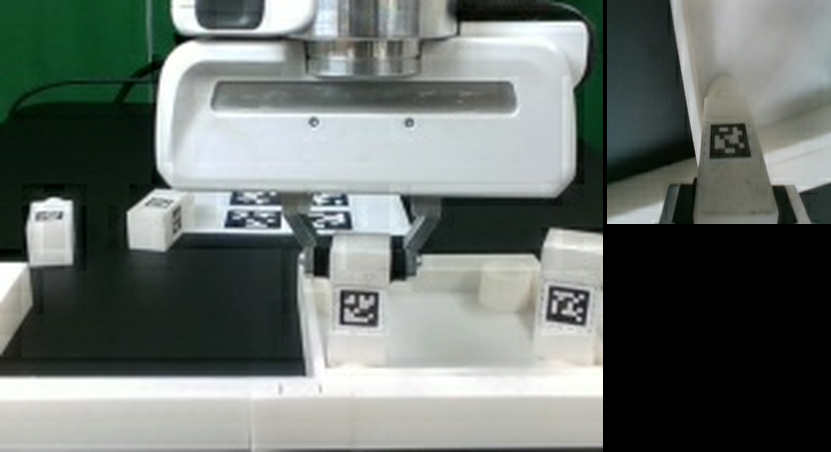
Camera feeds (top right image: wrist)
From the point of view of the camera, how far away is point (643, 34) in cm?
13.4

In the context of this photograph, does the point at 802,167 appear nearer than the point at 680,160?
Yes

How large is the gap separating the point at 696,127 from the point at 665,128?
0.046 m

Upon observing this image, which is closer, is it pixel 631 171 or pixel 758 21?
pixel 758 21

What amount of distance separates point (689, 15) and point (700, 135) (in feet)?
0.176

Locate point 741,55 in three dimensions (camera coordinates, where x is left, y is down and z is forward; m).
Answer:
(-0.019, -0.027, 0.138)

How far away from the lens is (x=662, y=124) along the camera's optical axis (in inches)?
5.98

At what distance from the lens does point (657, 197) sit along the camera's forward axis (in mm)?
140

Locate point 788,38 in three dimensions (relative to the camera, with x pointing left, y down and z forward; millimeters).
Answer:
(-57, -34, 136)

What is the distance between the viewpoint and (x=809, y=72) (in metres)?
0.143

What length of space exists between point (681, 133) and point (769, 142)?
0.079 meters

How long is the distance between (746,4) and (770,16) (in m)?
0.020

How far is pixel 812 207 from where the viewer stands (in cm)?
17.9

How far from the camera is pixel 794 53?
0.139m

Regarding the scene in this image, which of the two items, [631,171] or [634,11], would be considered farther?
[631,171]

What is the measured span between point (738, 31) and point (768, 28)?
0.025 meters

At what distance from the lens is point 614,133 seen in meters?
0.153

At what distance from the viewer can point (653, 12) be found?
130 millimetres

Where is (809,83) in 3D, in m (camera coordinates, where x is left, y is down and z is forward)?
(-0.079, -0.014, 0.145)

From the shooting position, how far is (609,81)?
142 millimetres

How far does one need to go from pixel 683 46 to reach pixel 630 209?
0.301 feet
